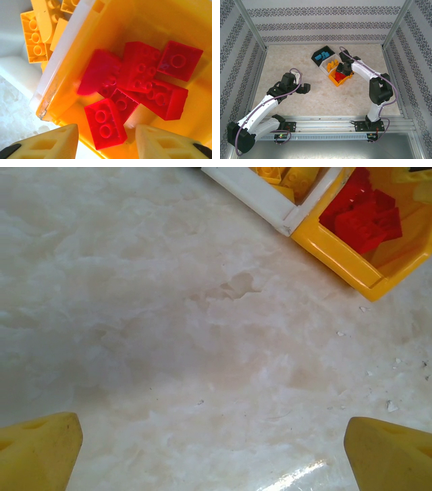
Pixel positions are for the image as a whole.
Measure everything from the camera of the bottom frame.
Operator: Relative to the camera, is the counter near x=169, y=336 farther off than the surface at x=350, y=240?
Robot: No
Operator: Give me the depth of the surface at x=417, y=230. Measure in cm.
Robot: I'd estimate 29.7cm.
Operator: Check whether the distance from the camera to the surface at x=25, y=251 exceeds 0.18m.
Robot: Yes
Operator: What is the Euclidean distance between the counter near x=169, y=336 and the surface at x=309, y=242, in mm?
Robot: Somewhere around 178mm.
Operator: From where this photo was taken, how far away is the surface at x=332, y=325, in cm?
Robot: Estimated at 30.3cm.
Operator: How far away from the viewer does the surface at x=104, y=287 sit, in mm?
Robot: Roughly 248mm.
